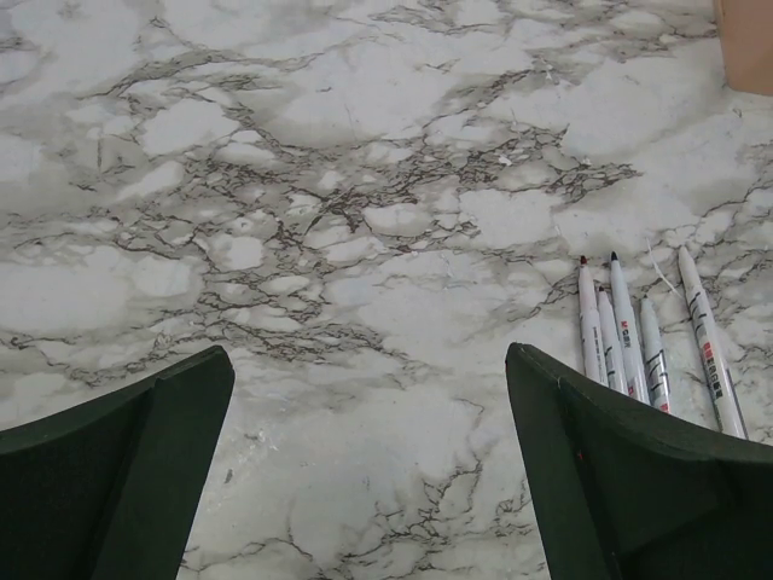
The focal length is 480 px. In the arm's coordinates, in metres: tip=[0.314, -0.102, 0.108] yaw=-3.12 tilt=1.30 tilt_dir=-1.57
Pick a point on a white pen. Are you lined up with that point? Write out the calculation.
White pen: at (718, 373)
Where the gripper would land if lowered vertically: (361, 413)
Error right in the image ≈ 0.188 m
Error up in the image ≈ 0.020 m
Image right, in the arm's axes = (cos(yaw), sin(yaw)) = (cos(-3.12), sin(-3.12)) = (-1.000, -0.022)
Image up, in the arm's axes = (-sin(yaw), cos(yaw)) = (0.022, -1.000)
Move = error right × image right + error up × image up = 0.188 × (-1.000, -0.022) + 0.020 × (0.022, -1.000) = (-0.188, -0.024) m
New position = tip + move = (0.314, -0.102) + (-0.188, -0.024) = (0.126, -0.126) m
Length of the move = √((-0.188)² + (-0.024)²) = 0.190 m
Lined up (within 0.02 m)? 0.190 ≥ 0.02, so no
